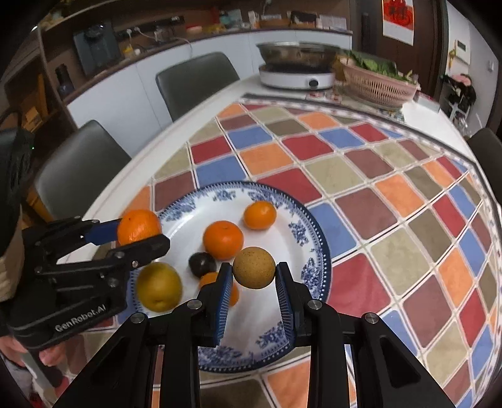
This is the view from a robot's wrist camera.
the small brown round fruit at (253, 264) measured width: 26 mm
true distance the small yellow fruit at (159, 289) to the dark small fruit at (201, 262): 48 mm
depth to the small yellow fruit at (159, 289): 145 mm
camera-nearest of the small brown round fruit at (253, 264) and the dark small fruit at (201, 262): The small brown round fruit
